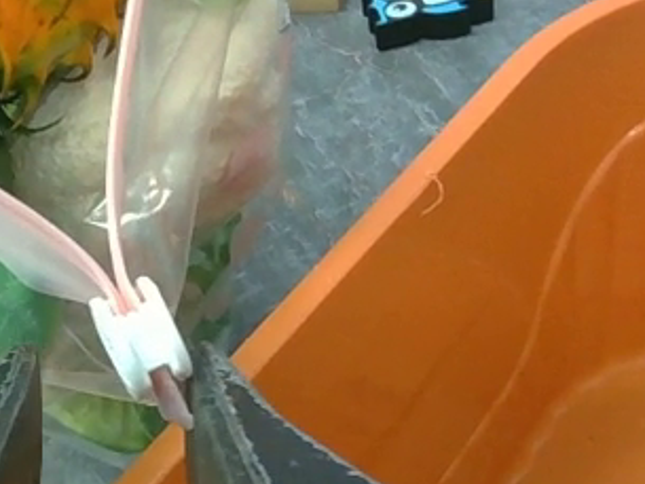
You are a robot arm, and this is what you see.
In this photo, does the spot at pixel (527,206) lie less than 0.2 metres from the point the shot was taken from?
nope
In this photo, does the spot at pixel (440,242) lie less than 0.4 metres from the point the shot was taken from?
yep
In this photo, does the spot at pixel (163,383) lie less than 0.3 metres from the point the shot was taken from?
yep
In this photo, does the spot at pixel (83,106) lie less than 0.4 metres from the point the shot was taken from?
yep
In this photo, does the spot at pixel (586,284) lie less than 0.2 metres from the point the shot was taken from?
nope
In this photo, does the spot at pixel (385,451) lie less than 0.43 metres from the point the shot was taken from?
yep
